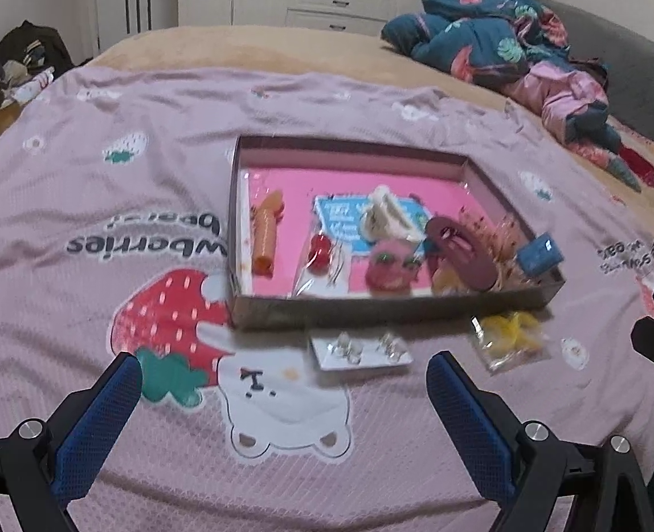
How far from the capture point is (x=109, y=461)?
0.142m

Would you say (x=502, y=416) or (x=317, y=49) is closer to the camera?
(x=502, y=416)

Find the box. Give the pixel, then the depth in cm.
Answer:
(391, 305), 23.9 cm

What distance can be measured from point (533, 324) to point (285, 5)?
2.663m

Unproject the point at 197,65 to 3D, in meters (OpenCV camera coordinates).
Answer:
(-0.301, -0.492, 0.714)

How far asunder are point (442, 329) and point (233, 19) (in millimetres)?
2652

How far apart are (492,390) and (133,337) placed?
10.07 inches

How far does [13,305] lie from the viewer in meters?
0.189

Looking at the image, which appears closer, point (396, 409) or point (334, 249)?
point (396, 409)

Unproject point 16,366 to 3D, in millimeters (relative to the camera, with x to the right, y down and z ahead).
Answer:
(-204, 70, 158)

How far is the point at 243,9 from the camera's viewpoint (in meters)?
1.988

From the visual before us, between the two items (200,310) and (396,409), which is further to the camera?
(200,310)

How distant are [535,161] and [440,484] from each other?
582 millimetres

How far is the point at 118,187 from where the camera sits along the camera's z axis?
303 mm

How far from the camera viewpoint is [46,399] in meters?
0.154

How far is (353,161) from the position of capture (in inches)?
16.05

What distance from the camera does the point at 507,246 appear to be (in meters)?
0.315

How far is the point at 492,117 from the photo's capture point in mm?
692
